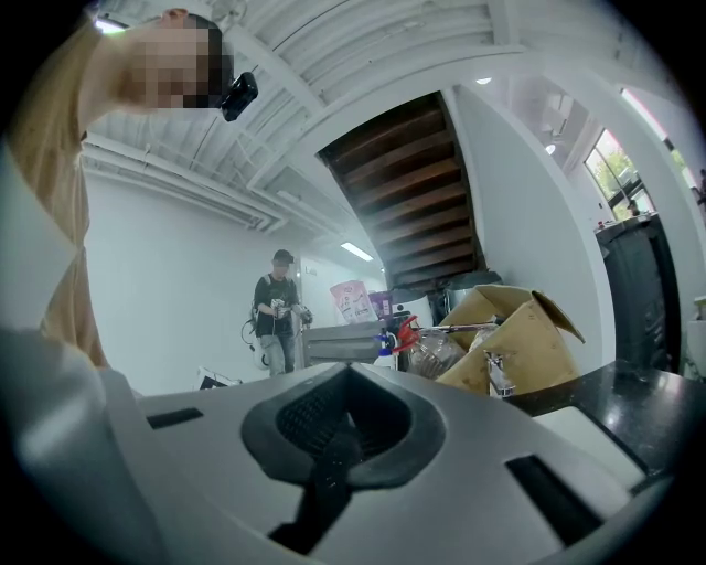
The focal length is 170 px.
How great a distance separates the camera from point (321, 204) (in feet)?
7.38

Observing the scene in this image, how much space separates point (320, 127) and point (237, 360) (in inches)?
99.87

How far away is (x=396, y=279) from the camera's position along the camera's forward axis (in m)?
2.66

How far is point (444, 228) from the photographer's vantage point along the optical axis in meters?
1.95

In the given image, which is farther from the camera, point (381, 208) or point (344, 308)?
point (381, 208)

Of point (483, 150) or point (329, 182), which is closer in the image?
point (483, 150)

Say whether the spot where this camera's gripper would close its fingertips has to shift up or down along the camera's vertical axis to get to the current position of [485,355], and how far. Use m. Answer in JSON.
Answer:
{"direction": "down", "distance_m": 0.167}

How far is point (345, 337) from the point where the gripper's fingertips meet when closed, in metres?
0.72

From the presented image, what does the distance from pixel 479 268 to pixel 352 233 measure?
7.162ft

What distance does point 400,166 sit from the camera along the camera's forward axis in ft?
4.84

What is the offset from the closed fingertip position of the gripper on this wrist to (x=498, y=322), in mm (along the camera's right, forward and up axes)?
(429, 279, -70)

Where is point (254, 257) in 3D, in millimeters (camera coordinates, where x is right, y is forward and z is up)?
(-1382, 2122, 321)

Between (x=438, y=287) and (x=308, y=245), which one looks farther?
(x=308, y=245)

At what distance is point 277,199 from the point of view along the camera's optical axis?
5.851ft

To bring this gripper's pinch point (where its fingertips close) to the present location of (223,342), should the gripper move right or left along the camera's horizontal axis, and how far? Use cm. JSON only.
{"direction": "left", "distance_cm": 147.5}

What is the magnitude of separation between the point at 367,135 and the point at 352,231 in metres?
1.74

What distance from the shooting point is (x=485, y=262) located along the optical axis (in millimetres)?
1990

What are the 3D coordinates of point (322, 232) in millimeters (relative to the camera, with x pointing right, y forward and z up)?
(-538, 2860, 857)

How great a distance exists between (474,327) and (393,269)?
6.473 feet

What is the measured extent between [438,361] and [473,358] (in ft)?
0.74

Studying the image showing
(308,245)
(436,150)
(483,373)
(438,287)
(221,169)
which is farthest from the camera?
(308,245)

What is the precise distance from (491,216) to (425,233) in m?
0.84

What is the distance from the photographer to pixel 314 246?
3.18m

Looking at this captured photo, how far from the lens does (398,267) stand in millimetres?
2504

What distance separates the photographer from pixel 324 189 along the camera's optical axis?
1.83m

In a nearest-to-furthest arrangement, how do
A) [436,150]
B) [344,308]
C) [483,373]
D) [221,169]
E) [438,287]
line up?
[483,373] < [344,308] < [436,150] < [221,169] < [438,287]

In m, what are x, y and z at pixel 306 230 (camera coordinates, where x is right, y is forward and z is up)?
(-0.853, 2.896, 0.919)
